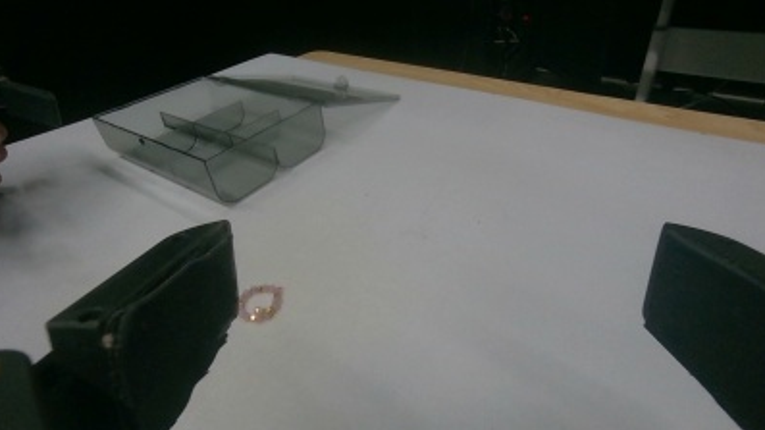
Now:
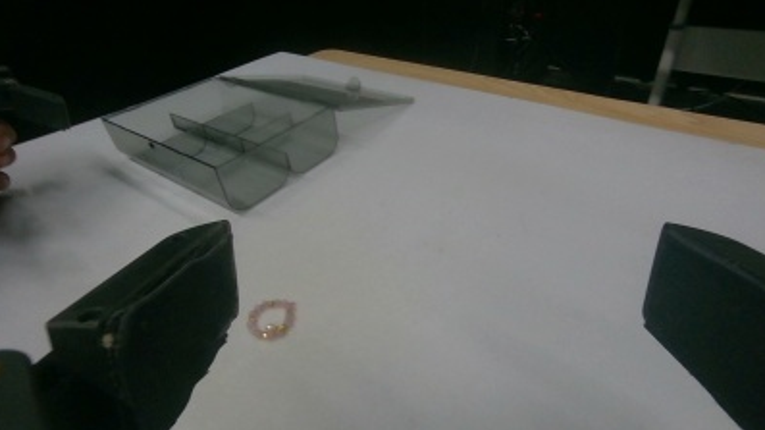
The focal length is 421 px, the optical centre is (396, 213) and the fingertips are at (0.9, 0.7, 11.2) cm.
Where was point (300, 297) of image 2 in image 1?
[288, 283]
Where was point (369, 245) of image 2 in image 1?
[355, 234]
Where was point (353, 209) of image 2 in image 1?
[340, 200]
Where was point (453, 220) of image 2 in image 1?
[439, 210]
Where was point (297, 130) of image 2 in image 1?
[284, 125]
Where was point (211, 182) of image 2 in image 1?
[201, 177]
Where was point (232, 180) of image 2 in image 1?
[221, 174]
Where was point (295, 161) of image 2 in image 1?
[283, 155]
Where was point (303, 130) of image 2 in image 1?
[290, 125]
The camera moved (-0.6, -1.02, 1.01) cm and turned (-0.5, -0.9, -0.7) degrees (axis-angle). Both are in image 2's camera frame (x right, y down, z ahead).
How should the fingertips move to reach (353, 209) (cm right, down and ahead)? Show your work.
Match in image 1: (340, 200)
Lens distortion: small
Corrected for the turn = (340, 200) rotated by (0.5, 0.9, 0.7) degrees = (347, 196)
Disparity in y = 196 - 209 = -13 px
Pixels from centre = 196 - 213 = -17 px
Depth = (focal length * move down - pixels from centre * move ahead) / disparity = (421 * (-1.02) - (-17) * 1.01) / (-13) = (-429.42 - (-17.17)) / (-13) = -412.25 / (-13) = 31.7 cm
Right of the camera = (x - centre x) * depth / focal length = (353 - 396) * 31.7 / 421 = -3.2 cm
Down from the camera = (y - centre y) * depth / focal length = (209 - 213) * 31.7 / 421 = -0.3 cm
From the fingertips = (right, down, depth) - fingertips = (-3.2, -0.3, 31.7) - (0.9, 0.7, 11.2) = (-4.1, -1.0, 20.5) cm
Between the fingers? no
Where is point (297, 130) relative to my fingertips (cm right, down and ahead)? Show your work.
Match in image 1: (284, 125)
Lens distortion: small
Corrected for the turn = (284, 125) rotated by (0.5, 0.9, 0.7) degrees = (292, 120)
Disparity in y = 120 - 130 = -10 px
Pixels from centre = 120 - 213 = -93 px
Depth = (focal length * move down - pixels from centre * move ahead) / disparity = (421 * (-1.02) - (-93) * 1.01) / (-10) = (-429.42 - (-93.93)) / (-10) = -335.49 / (-10) = 33.5 cm
Right of the camera = (x - centre x) * depth / focal length = (297 - 396) * 33.5 / 421 = -7.9 cm
Down from the camera = (y - centre y) * depth / focal length = (130 - 213) * 33.5 / 421 = -6.6 cm
From the fingertips = (right, down, depth) - fingertips = (-7.9, -6.6, 33.5) - (0.9, 0.7, 11.2) = (-8.8, -7.3, 22.3) cm
Between the fingers? no
